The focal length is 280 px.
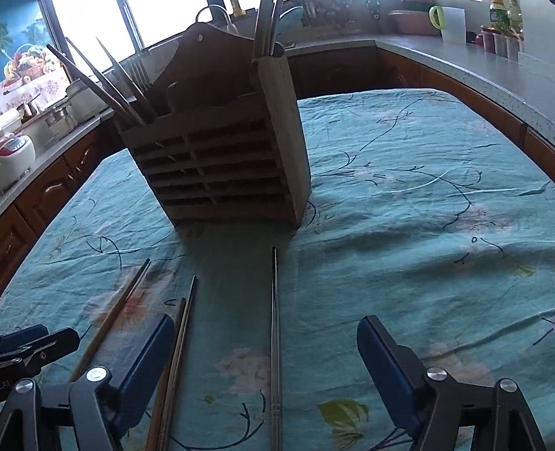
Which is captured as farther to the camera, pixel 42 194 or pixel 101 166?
pixel 42 194

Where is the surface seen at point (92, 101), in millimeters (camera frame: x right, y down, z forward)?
(-1190, -842, 1409)

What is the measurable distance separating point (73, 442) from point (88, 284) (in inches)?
6.66

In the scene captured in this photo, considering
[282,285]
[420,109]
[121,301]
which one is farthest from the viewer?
[420,109]

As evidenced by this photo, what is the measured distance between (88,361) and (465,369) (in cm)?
26.8

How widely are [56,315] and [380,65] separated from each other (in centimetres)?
125.0

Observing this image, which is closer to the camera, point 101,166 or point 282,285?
point 282,285

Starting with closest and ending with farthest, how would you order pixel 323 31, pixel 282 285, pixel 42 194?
pixel 282 285, pixel 42 194, pixel 323 31

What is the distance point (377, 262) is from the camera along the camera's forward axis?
7.35 inches

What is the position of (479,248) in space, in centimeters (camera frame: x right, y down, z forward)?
(15.0, 1.5, 16.8)

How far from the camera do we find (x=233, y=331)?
173mm

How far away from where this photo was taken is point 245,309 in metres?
0.184

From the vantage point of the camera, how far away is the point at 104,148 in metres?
1.264

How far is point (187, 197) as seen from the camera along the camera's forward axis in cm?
25.1

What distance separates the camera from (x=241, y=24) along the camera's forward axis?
1333mm

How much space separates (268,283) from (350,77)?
1139mm

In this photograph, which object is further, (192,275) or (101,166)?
(101,166)

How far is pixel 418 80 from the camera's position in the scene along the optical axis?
2.095ft

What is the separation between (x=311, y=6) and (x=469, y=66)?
1.106m

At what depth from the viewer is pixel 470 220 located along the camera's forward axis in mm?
190

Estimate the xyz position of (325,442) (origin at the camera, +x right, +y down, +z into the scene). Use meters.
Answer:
(0.026, 0.107, 0.107)

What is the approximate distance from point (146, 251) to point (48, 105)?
2.165 metres

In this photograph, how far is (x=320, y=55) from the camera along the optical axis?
1.011m
